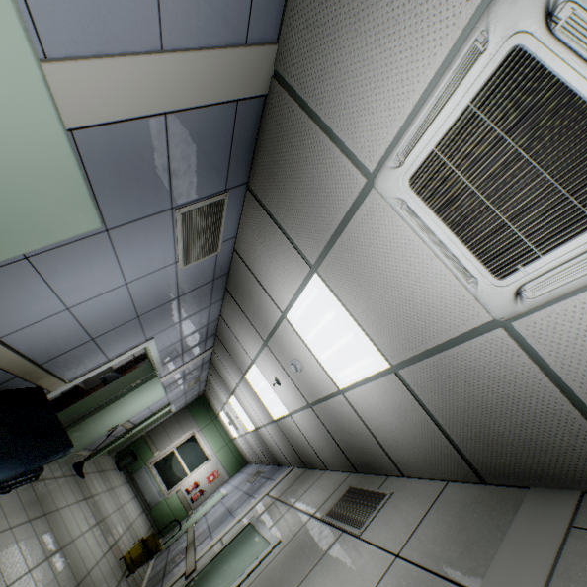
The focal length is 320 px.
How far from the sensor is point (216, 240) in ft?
10.9

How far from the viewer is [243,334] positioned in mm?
4908

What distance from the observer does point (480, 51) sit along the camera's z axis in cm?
110

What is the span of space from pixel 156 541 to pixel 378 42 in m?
8.81

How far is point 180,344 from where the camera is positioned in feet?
17.9

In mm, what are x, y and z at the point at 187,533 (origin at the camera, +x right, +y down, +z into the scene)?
(-2535, 5733, 7716)

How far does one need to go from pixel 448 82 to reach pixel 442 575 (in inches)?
101

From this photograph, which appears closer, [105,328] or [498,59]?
[498,59]

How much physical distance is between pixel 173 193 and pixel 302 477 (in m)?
5.04

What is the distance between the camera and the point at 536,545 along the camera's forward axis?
61.9 inches

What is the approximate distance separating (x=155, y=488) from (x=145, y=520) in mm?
896

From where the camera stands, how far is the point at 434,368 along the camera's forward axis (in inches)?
81.7

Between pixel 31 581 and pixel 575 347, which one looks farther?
pixel 31 581

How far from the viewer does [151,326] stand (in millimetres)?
4108

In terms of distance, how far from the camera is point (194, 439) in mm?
11660

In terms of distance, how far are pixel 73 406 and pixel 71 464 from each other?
2.26m

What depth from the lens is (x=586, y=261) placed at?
1.14m

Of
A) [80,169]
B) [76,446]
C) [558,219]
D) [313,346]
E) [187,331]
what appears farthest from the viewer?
[76,446]

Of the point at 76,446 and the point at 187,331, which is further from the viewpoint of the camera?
the point at 76,446

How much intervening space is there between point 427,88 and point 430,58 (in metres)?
0.11

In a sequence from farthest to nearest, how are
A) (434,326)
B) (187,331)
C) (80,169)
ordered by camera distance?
(187,331), (434,326), (80,169)

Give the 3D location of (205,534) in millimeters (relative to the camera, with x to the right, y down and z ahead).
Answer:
(-1826, 4981, 6668)

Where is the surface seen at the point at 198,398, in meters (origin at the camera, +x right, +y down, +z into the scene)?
(-3.60, 3.99, 12.12)
